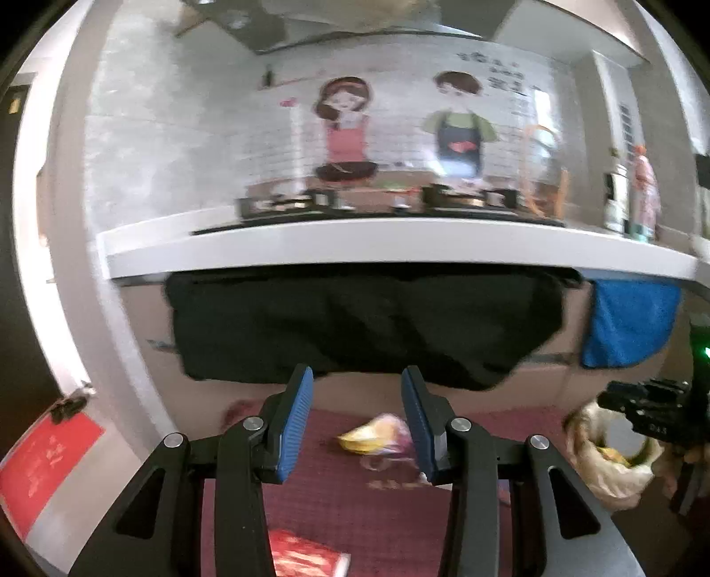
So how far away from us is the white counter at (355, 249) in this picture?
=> 13 in
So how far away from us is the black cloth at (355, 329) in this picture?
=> 15 in
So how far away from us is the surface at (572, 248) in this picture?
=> 11 in
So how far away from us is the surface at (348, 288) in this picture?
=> 14 in
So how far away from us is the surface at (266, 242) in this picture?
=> 14 in
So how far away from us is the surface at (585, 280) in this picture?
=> 13 in
